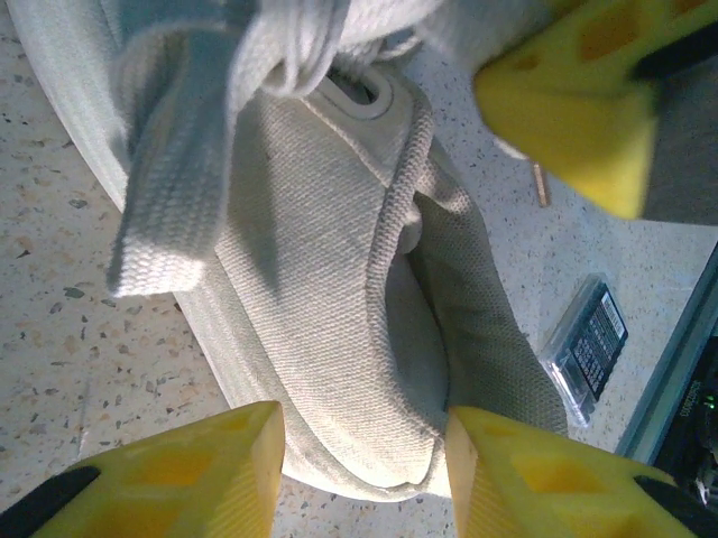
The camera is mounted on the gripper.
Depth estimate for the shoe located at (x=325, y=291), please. about 94 mm
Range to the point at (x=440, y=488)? about 104 mm
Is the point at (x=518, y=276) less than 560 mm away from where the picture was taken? yes
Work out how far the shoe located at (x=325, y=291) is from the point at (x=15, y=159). about 99 mm
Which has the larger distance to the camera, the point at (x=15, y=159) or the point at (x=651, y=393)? the point at (x=651, y=393)
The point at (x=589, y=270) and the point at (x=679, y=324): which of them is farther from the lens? the point at (x=679, y=324)
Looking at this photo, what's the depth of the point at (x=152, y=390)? about 135 mm
